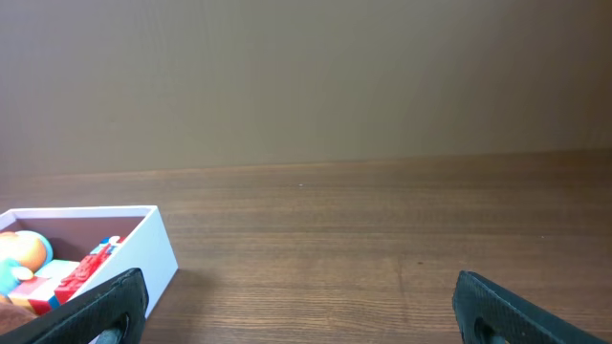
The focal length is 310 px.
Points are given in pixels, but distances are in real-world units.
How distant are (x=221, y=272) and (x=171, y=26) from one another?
430 mm

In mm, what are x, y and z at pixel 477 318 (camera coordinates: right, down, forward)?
(47, 40, 83)

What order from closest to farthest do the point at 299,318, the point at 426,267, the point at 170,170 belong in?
the point at 299,318 → the point at 426,267 → the point at 170,170

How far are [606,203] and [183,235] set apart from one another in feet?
1.96

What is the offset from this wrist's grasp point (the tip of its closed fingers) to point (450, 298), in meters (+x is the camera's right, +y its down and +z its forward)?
(0.148, 0.093, 0.214)

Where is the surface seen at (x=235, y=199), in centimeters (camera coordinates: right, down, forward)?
(-11.5, 4.8, 52.8)

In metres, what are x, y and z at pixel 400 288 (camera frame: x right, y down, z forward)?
(0.103, 0.124, 0.327)

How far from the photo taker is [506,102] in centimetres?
55.3

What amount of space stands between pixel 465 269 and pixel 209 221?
35.0 cm

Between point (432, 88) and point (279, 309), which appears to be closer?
point (279, 309)

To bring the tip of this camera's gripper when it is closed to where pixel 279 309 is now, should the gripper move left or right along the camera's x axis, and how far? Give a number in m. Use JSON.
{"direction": "left", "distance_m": 0.024}

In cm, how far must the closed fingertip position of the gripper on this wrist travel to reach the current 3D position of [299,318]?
23.7

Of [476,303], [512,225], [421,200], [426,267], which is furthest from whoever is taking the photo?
[421,200]

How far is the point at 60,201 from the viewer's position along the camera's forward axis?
578mm

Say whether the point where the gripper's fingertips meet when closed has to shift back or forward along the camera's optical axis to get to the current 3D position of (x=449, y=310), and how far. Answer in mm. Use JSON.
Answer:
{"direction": "forward", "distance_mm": 203}

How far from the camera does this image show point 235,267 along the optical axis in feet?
1.24

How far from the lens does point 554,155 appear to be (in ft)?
1.89

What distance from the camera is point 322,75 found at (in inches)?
21.91

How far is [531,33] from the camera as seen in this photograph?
1.640ft

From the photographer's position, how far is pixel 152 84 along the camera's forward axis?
1.928ft

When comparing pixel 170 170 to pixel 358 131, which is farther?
pixel 170 170

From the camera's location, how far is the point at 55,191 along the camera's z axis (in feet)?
2.03

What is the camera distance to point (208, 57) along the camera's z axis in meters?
0.56

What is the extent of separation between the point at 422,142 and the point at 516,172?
164 millimetres

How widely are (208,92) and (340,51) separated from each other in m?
0.26

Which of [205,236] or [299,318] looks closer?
[299,318]

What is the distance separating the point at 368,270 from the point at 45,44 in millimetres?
686
